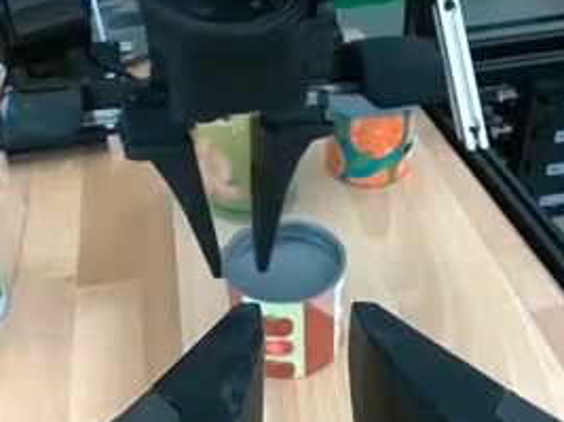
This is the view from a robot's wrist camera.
I'm trying to tell which is farther from the camera, the spot at (497, 330) or the spot at (136, 325).
=> spot at (136, 325)
In terms of distance from the camera, does the spot at (482, 193) exceed the red label @ (288, 330)? (Y/N)
=> Y
Of the spot at (421, 237) and the spot at (17, 237), which one is farther from the camera?
=> spot at (17, 237)
Distance of the spot at (317, 174) from the lens, in m? Just the number.
=> 0.516
